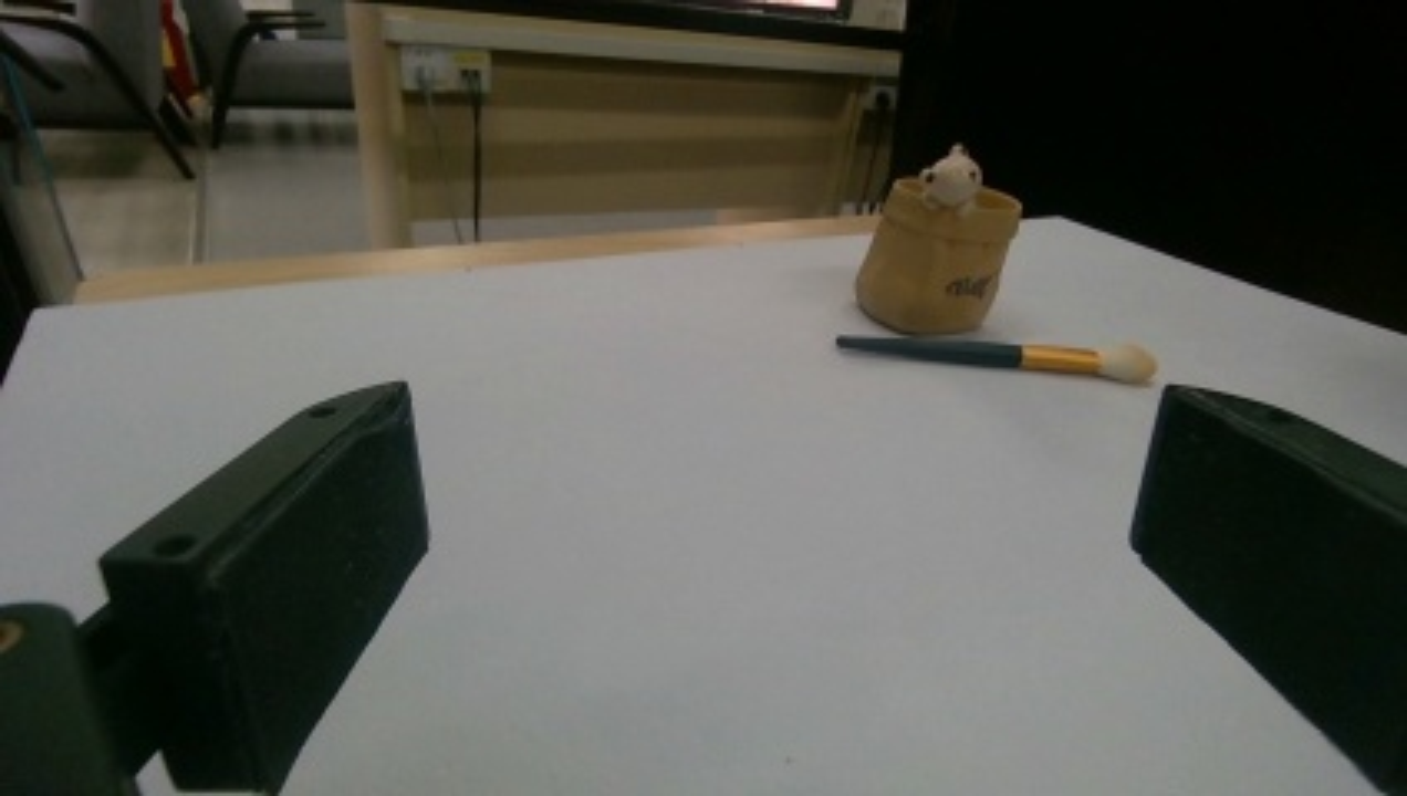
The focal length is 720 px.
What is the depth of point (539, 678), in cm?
19.4
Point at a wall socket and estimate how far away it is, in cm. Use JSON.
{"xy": [436, 67], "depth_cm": 145.8}
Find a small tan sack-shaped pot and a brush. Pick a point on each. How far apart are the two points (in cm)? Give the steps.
Small tan sack-shaped pot: at (930, 273), depth ≈ 40.7 cm
Brush: at (1119, 363), depth ≈ 39.8 cm
Gap across the image ≈ 11.5 cm
Depth gap = 40.7 - 39.8 = 0.9 cm
Straight-line distance = √(gap across the image² + depth gap²) = √(11.5² + 0.9²) = 11.5 cm
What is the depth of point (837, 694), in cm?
20.1
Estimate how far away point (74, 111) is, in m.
2.660
